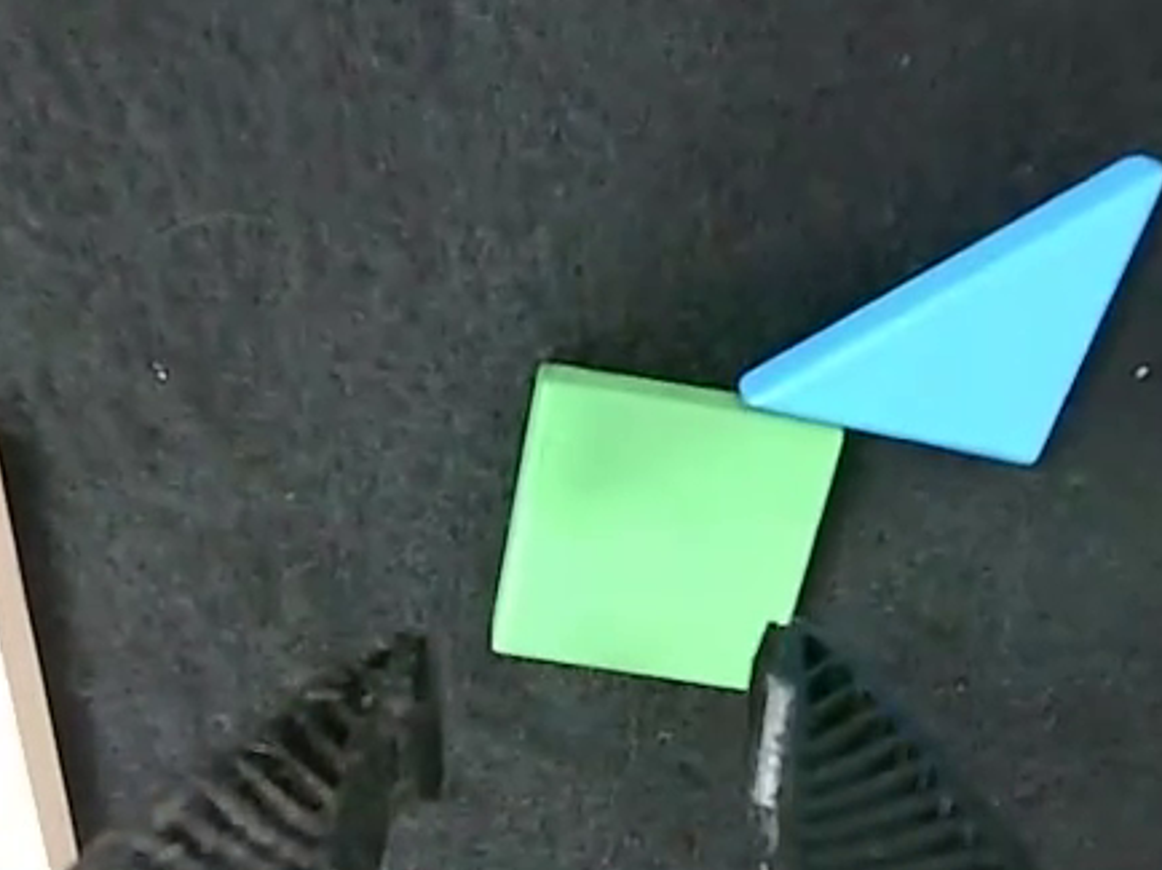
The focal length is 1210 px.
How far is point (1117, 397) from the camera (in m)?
0.144
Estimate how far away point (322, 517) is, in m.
0.156
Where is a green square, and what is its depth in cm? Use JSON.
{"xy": [662, 526], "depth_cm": 14.4}
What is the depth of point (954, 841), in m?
0.098
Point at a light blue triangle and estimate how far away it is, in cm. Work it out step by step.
Position in the image: (973, 327)
Opposite edges: (942, 263), (1044, 442)
Size in the image = sqrt((1044 - 942)^2 + (442 - 263)^2) = 206 px
Real size ≈ 2.4 cm
Depth = focal length * real size / size in the image = 1210 * 2.4 / 206 = 14.1 cm
